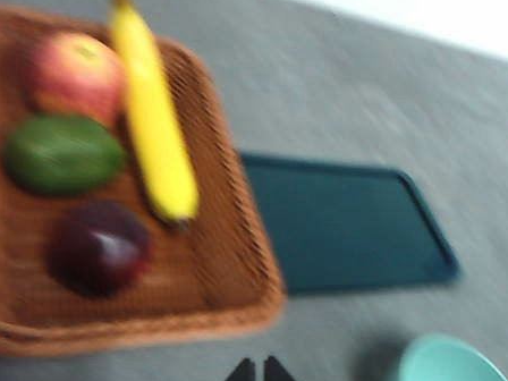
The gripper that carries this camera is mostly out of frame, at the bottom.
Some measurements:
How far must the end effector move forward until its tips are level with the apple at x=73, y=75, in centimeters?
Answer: 28.3 centimeters or so.
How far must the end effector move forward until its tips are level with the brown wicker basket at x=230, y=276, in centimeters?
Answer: 23.8 centimeters or so.
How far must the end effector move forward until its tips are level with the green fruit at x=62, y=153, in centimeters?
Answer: 23.8 centimeters or so.
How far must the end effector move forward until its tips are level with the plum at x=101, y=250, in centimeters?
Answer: 18.1 centimeters or so.
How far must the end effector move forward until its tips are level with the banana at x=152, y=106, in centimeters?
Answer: 31.8 centimeters or so.
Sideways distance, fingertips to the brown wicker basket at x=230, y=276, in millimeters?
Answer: From here, 23 millimeters left.
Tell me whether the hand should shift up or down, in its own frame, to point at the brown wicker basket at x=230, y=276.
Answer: Move down.
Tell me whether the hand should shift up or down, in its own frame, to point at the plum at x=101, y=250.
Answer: The gripper should go down.
